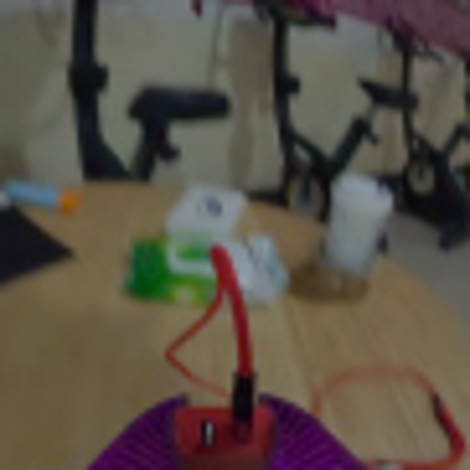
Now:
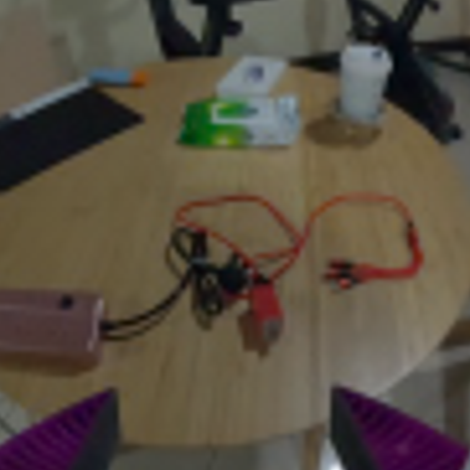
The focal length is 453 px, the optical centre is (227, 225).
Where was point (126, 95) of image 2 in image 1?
[52, 221]
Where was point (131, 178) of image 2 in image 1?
[61, 338]
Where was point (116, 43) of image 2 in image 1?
[33, 160]
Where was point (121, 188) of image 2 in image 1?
[47, 352]
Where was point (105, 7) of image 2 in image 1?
[28, 117]
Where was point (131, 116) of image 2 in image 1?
[58, 248]
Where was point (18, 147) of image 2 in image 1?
out of view
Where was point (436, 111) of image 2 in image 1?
hidden
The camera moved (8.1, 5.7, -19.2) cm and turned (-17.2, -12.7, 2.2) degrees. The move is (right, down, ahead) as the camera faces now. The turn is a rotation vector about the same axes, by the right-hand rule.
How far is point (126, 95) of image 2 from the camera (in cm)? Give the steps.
In image 1: (52, 221)
Lens distortion: too large to triangulate
Depth by eye ≈ 92.5 cm
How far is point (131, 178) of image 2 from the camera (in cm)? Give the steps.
In image 1: (61, 338)
Lens distortion: too large to triangulate
Depth by eye ≈ 71.0 cm
